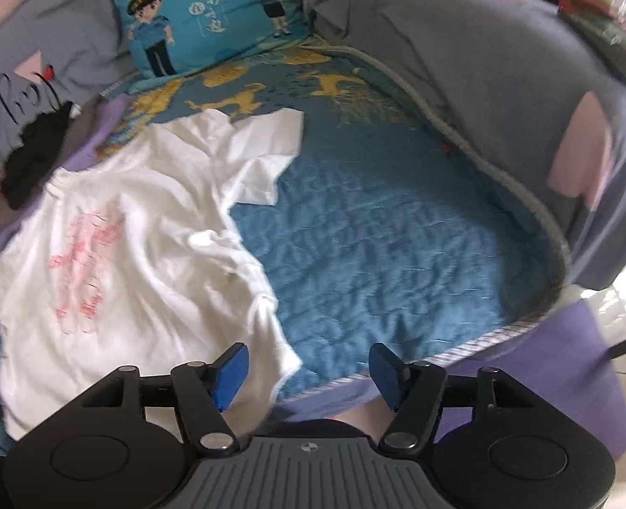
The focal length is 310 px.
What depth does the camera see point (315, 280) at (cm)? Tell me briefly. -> Estimated at 24.2 cm.
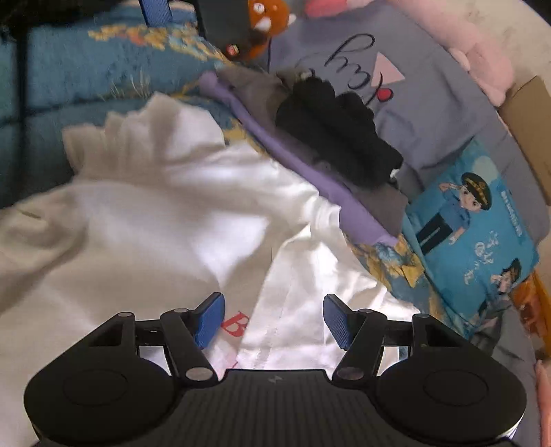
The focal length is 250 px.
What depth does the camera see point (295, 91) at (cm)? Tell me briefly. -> Estimated at 29.3 cm.
